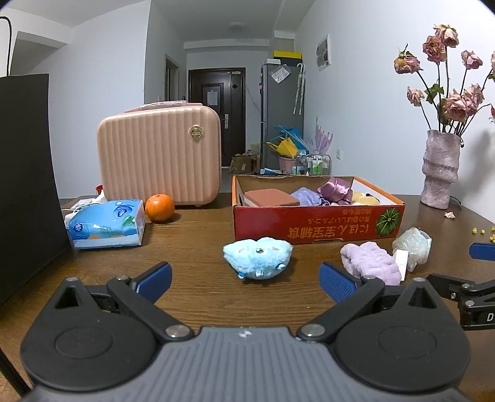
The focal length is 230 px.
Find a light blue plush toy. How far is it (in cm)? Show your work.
Position in the image: (263, 258)
Edges: (228, 262), (290, 255)
Span in pixels = sqrt((290 - 228)^2 + (262 - 255)^2) = 62 px
True span ≈ 8.1 cm
Depth = focal length * true span / span in pixels = 230 * 8.1 / 62 = 30.0 cm
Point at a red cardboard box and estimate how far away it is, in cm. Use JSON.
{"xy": [298, 225], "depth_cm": 36.3}
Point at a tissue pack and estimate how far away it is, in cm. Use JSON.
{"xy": [112, 224], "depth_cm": 33.9}
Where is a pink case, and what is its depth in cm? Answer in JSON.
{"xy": [164, 150], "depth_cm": 47.6}
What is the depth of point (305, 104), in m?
2.698
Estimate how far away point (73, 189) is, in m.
2.587
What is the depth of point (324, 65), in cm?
188.9
